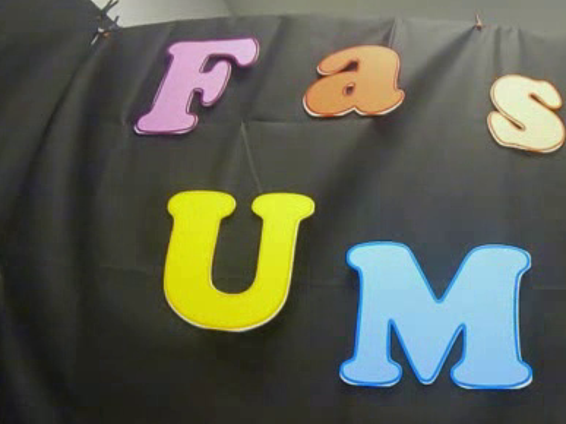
Query: How far back from the lens is the spot at (209,291)?
Result: around 0.945 m
Query: Quick one: depth of the spot at (300,284)?
Result: around 0.920 m
Query: The spot at (555,298) — depth?
Result: around 0.757 m
Query: What's the distance from my viewpoint to the spot at (369,18)?
Result: around 1.142 m
Query: How far away from the viewer does the spot at (217,187) sit?
Result: around 1.038 m
Query: Measure the spot at (383,113) to the spot at (209,291), straight line.
Result: around 0.566 m
